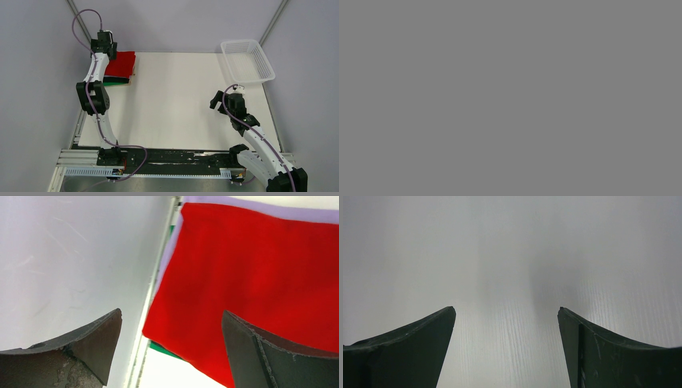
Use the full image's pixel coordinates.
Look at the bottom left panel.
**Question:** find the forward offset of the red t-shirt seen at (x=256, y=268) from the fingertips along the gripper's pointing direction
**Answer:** About 0.070 m along the axis.

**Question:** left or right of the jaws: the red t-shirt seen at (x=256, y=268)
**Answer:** Right, I think.

